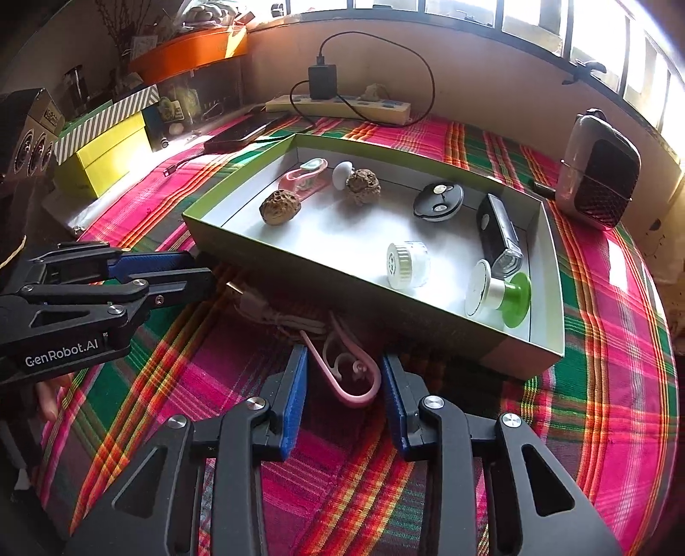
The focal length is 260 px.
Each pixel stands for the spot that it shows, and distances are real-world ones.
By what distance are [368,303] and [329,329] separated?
0.086ft

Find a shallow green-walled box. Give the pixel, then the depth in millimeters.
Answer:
(343, 274), 118 millimeters

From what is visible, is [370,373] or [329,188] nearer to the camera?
[370,373]

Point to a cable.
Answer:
(257, 308)

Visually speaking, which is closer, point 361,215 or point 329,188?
point 361,215

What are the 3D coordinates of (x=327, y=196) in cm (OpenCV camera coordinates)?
(-1.1, -7.6, 21.5)

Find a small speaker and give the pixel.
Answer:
(600,171)

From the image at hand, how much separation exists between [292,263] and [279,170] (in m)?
0.148

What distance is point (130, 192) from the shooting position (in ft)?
0.869

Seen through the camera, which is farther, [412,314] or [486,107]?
[486,107]

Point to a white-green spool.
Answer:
(499, 295)

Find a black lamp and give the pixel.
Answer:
(499, 235)

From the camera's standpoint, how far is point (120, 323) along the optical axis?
2.73 inches

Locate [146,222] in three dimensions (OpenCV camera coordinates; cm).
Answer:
(-20.2, -6.7, 21.3)

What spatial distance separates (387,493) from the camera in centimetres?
9.1

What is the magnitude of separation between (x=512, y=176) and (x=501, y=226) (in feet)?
0.629

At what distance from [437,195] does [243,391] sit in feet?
0.627

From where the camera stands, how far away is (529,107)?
301mm

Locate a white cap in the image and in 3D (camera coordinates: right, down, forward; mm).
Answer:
(407,263), at (35, -12, 136)

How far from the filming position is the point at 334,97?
38.3cm

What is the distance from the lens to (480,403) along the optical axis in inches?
4.46

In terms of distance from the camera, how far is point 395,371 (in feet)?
0.307

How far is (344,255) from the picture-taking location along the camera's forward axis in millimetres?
174
